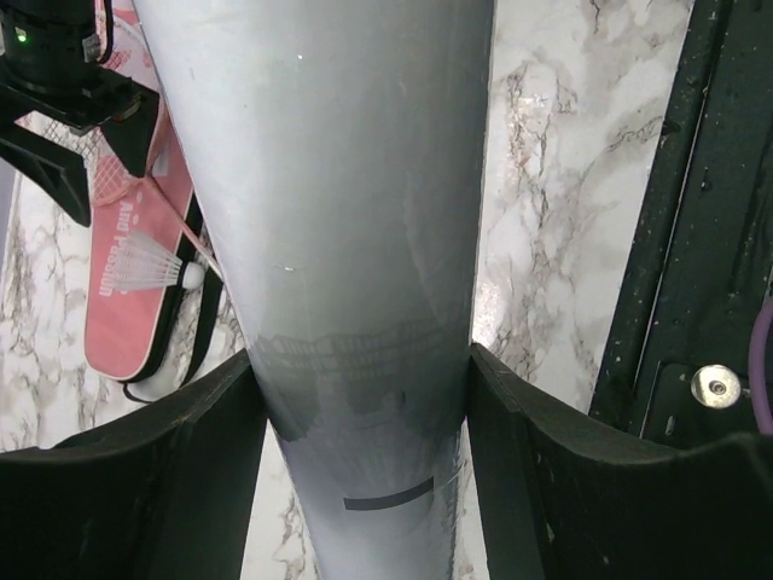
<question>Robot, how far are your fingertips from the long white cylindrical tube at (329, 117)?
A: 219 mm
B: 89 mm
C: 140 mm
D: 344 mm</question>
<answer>B</answer>
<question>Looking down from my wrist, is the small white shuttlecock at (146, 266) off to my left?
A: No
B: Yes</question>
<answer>B</answer>
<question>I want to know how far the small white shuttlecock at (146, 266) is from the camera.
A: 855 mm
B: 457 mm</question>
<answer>B</answer>
